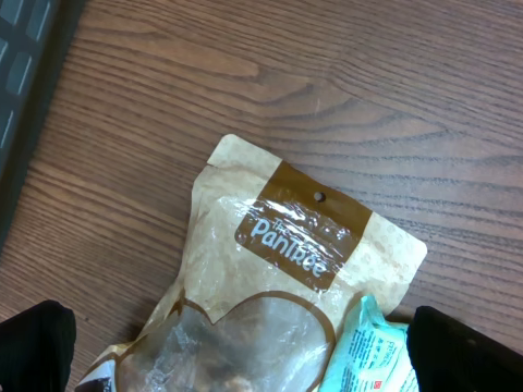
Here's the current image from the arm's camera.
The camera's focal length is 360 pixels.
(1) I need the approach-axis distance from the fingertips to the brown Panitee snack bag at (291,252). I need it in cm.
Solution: Roughly 11.5 cm ahead of the tips.
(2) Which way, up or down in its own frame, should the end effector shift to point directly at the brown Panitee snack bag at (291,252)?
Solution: Move the gripper down.
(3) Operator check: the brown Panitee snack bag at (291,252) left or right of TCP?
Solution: Right for the brown Panitee snack bag at (291,252).
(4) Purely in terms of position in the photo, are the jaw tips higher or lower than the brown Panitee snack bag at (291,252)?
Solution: In the photo, the jaw tips appear lower than the brown Panitee snack bag at (291,252).
